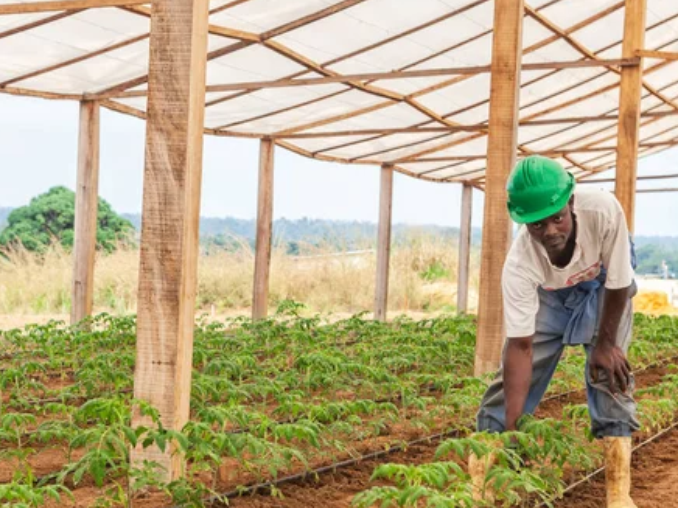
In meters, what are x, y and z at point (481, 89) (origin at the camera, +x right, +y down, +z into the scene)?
(1.77, -2.05, 12.95)

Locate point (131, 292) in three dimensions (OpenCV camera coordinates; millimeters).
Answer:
(-3652, 684, 18154)

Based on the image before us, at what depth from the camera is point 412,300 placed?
69.9 feet

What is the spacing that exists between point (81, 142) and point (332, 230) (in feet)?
36.8

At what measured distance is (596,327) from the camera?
4203 mm

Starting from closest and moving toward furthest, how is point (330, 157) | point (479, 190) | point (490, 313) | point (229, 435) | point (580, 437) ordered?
1. point (229, 435)
2. point (580, 437)
3. point (490, 313)
4. point (330, 157)
5. point (479, 190)

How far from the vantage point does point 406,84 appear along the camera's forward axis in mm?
12119

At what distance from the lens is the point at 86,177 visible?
35.5 feet

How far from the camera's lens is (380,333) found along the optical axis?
10391 millimetres

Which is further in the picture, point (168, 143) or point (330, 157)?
point (330, 157)

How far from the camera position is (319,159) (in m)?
15.0

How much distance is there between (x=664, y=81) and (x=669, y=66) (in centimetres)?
94

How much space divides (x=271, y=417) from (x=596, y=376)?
248cm

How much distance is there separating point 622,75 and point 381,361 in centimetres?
458

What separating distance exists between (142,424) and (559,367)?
3964 millimetres

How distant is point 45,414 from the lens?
637cm

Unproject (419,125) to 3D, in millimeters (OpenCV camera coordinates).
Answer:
(1065, -1718, 13856)

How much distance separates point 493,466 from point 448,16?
6.97 metres

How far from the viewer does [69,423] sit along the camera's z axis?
5.10 m

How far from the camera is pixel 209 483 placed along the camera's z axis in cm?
459

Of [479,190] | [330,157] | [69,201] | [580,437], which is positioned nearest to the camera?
[580,437]

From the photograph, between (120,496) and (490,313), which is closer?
(120,496)

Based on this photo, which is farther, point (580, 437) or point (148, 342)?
point (580, 437)
